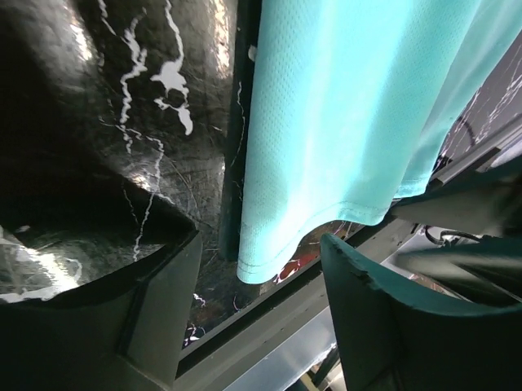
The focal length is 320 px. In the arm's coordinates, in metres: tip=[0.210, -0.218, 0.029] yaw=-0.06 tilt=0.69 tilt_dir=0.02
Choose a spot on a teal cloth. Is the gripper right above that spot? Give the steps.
Teal cloth: pixel (364, 81)
Spot straight below the gripper: (245, 226)
Gap right in the picture ≈ 0.074 m
Gap up in the picture ≈ 0.051 m
Picture right, in the arm's axes = (cos(yaw), sin(yaw)) = (cos(-0.06), sin(-0.06)) = (0.998, -0.060)
Picture up, in the arm's axes = (-sin(yaw), cos(yaw)) = (0.060, 0.998)
Move = gap right × picture right + gap up × picture up = 0.074 × (0.998, -0.060) + 0.051 × (0.060, 0.998) = (0.077, 0.046) m
New position = tip + move = (0.210, -0.218) + (0.077, 0.046) = (0.287, -0.172) m
Distance to move = √(0.077² + 0.046²) = 0.090 m
Lined up (within 0.02 m)? 0.090 ≥ 0.02, so no
